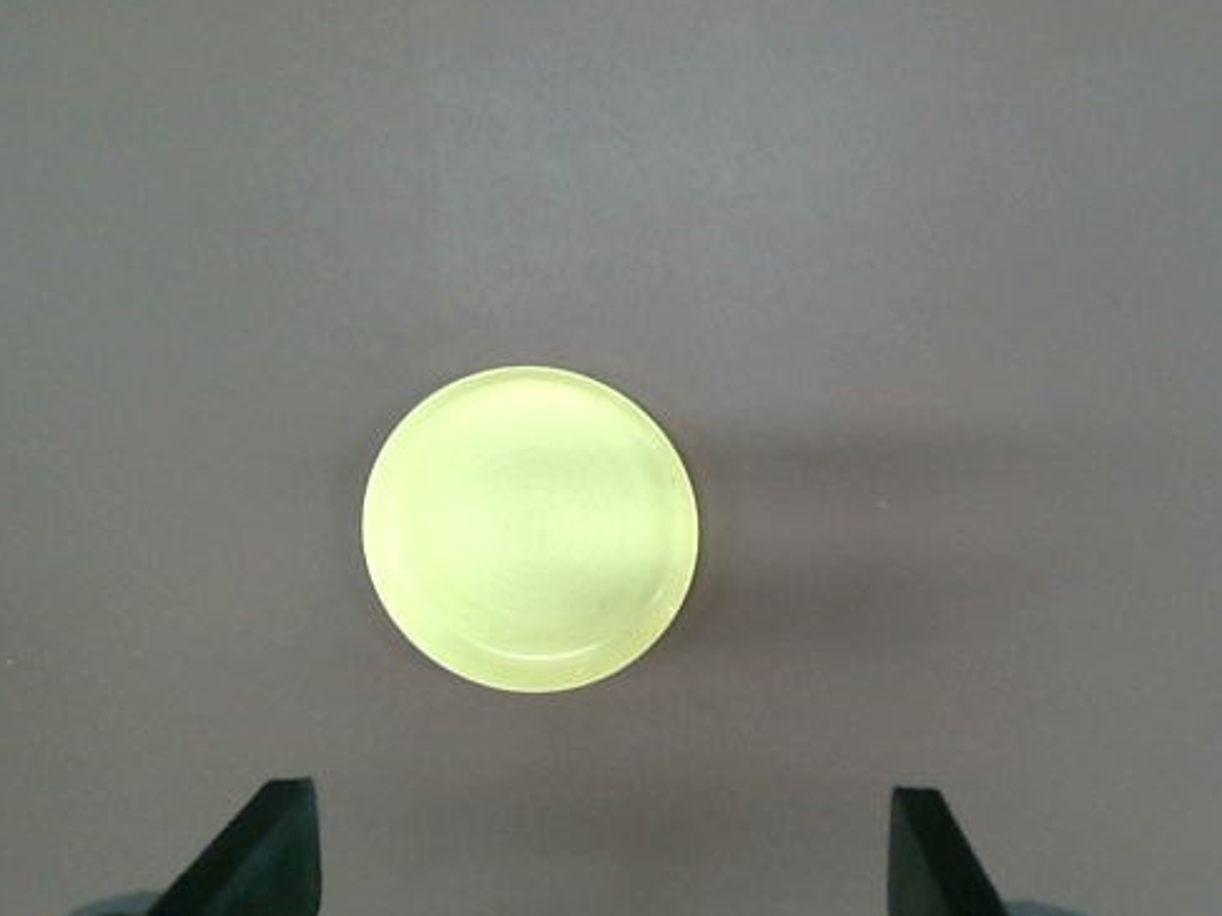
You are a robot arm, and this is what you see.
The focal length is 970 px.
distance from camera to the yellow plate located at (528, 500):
0.549 meters.
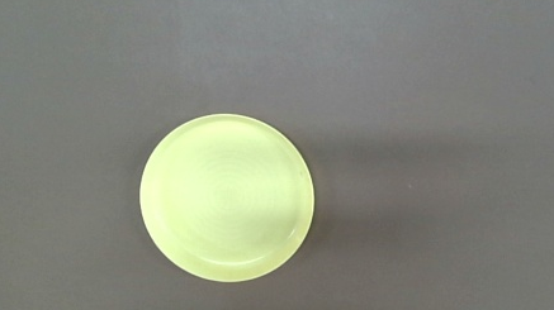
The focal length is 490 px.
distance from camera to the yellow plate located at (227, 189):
0.536 meters.
